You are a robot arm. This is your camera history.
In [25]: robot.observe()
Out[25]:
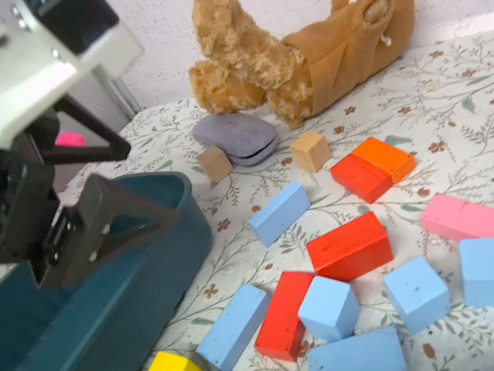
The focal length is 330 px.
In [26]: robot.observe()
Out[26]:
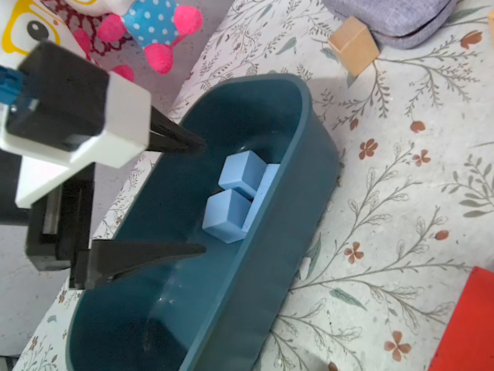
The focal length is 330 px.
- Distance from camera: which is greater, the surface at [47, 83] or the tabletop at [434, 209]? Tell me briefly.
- It would be the tabletop at [434, 209].
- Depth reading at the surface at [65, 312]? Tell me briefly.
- Its depth is about 481 mm.
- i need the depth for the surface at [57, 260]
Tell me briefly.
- Roughly 220 mm from the viewpoint.
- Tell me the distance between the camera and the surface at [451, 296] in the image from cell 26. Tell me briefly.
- 158 mm.
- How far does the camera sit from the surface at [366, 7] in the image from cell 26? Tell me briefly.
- 272 mm or so.
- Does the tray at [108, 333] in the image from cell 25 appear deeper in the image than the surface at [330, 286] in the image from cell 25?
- Yes
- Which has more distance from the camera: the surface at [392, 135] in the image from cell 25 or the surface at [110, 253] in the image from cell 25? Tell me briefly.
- the surface at [392, 135] in the image from cell 25
